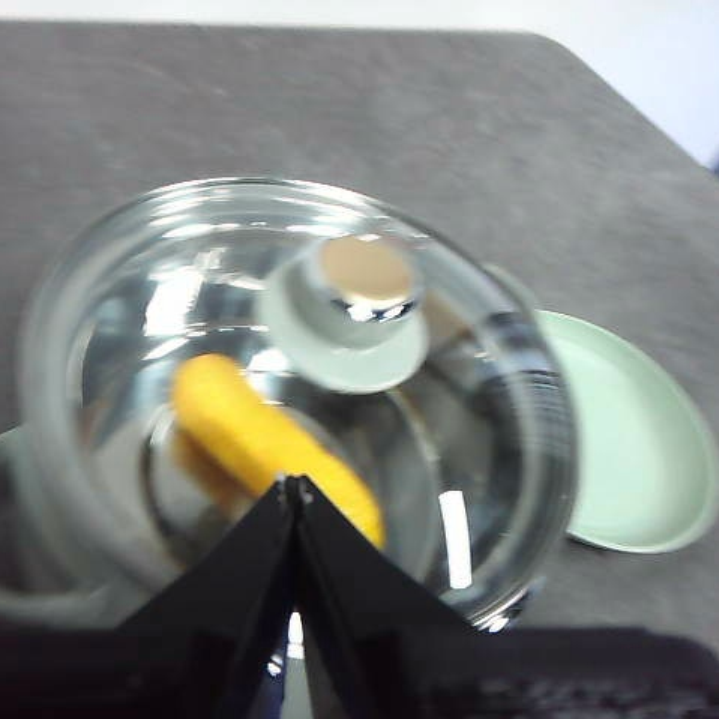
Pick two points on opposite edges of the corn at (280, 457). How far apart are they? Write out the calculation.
Actual size ≈ 4.1 cm
Edge pixels: (249, 492), (305, 430)
Apparent size = √((305 - 249)² + (492 - 430)²) = 84 px
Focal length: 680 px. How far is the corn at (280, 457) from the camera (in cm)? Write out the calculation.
Distance = focal length · actual size / apparent size = 680 · 4.1 / 84 = 33.2 cm
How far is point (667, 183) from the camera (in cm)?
80.1
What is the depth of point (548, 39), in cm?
99.8
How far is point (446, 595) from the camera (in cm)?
26.4
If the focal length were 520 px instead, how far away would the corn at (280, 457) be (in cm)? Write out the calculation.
Distance = focal length · actual size / apparent size = 520 · 4.1 / 84 = 25.4 cm
